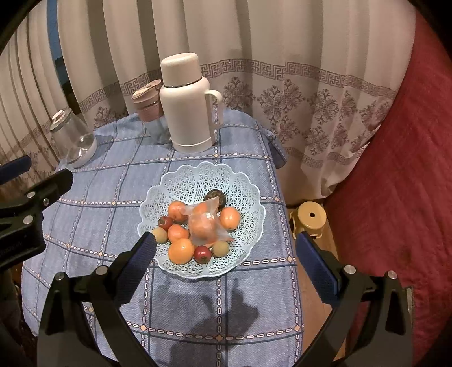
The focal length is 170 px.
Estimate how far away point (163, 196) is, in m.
0.327
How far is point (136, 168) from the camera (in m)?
0.415
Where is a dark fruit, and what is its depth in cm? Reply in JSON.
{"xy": [203, 255], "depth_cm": 24.9}
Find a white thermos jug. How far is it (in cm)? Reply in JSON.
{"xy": [186, 92], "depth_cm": 31.9}
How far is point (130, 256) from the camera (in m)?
0.078
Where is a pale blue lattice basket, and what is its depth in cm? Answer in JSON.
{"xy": [187, 185], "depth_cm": 34.8}
